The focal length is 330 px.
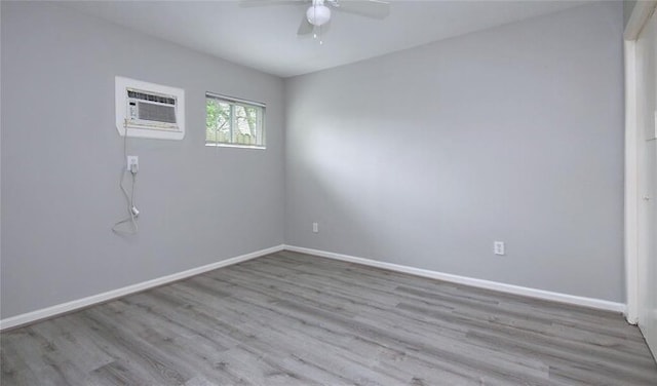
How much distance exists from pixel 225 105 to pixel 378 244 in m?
2.44

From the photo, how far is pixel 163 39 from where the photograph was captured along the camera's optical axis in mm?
3234

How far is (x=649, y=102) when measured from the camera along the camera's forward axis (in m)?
2.06

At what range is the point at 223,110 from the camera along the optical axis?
393 centimetres

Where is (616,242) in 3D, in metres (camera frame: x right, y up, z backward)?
(2.21, -0.38, -2.55)

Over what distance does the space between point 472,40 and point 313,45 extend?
153 centimetres

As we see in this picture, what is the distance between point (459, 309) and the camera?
8.66ft

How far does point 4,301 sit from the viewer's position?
2355 mm

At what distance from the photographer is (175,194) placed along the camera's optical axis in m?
3.39

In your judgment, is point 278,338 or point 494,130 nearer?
point 278,338

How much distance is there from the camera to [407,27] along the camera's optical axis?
297cm

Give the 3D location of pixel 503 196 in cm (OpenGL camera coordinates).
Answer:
(158, -3, -300)

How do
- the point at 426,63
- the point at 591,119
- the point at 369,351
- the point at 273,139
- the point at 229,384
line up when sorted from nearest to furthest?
the point at 229,384, the point at 369,351, the point at 591,119, the point at 426,63, the point at 273,139

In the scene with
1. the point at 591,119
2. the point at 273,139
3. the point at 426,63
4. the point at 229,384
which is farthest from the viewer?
the point at 273,139

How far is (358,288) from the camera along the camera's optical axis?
313 centimetres

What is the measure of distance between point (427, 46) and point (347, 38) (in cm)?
84

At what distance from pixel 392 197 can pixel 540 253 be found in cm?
145

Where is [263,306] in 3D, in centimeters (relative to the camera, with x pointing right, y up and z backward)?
(-54, -94, -274)

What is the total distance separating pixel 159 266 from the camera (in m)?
3.28

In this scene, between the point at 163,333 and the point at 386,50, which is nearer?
the point at 163,333

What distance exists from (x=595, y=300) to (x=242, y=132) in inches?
153

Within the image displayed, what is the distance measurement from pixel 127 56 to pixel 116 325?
7.45 ft
